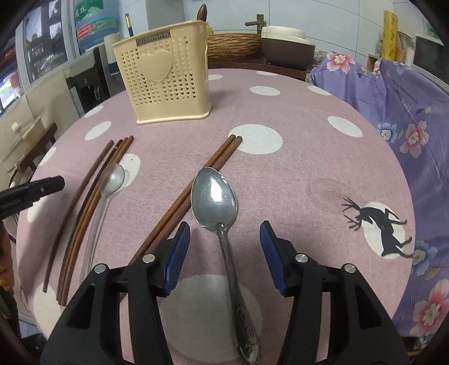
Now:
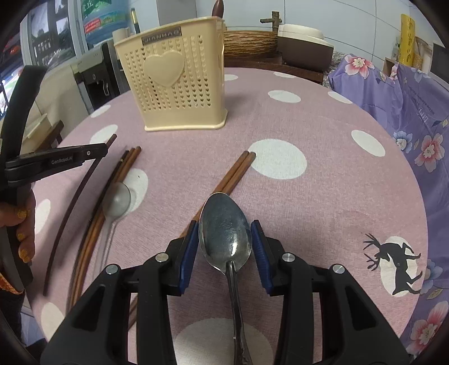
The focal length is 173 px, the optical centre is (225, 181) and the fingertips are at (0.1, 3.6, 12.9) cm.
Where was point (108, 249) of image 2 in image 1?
[102, 221]
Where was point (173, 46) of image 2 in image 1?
[163, 46]
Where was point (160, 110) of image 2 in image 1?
[151, 103]
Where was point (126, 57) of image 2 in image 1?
[122, 56]
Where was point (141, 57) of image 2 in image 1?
[135, 56]
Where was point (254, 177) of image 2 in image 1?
[234, 153]
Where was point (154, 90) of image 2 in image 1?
[146, 85]
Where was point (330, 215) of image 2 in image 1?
[306, 181]
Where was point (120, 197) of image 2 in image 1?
[115, 175]
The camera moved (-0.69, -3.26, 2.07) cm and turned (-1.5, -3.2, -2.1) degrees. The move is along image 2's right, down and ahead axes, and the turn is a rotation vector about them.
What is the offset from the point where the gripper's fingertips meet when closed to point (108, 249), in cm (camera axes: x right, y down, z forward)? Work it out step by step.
Match in image 1: (102, 221)
Lens distortion: too large to triangulate
Depth by eye ≈ 12.9 cm
Right of the camera ≈ -11.2 cm
Down from the camera ≈ 6.5 cm
Offset = (right, down, depth) - fingertips = (-11.2, 6.5, 12.9) - (0.1, 3.6, 12.9) = (-11.3, 2.9, 0.0) cm
Would the fingertips close on that exact spot? no
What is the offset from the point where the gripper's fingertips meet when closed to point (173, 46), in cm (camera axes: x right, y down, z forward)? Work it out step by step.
Match in image 1: (163, 46)
Lens distortion: too large to triangulate
Depth by eye ≈ 14.7 cm
Right of the camera ≈ -6.0 cm
Down from the camera ≈ -15.5 cm
Offset = (right, down, depth) - fingertips = (-6.0, -15.5, 14.7) - (0.1, 3.6, 12.9) = (-6.1, -19.1, 1.8) cm
Would the fingertips close on that exact spot? no
